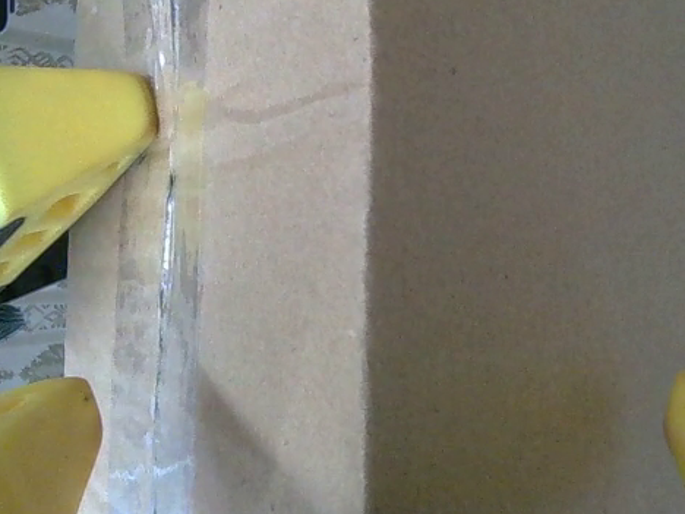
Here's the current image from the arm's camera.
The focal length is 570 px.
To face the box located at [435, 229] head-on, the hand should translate 0.6 centimeters right and 3.6 centimeters up.
